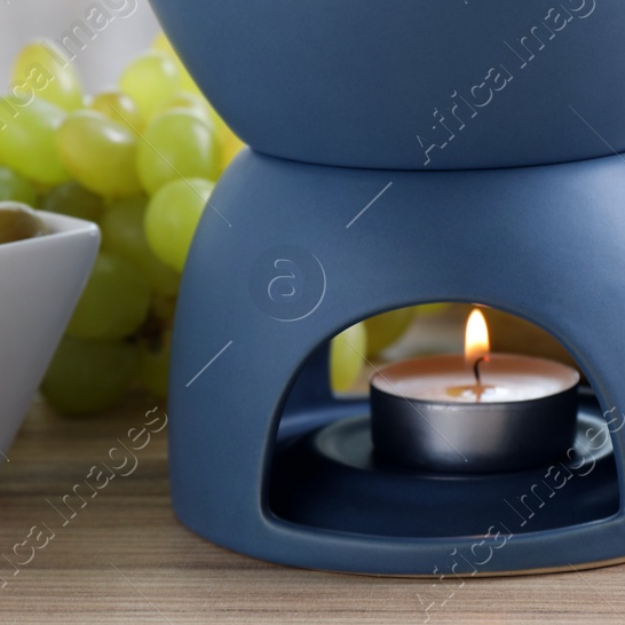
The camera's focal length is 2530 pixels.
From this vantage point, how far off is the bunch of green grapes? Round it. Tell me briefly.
Close to 53 centimeters.
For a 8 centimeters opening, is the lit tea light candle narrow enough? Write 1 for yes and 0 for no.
1
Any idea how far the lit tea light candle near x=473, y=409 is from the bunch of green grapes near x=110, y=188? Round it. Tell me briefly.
~11 centimeters
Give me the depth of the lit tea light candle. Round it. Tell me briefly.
46 centimeters or so.
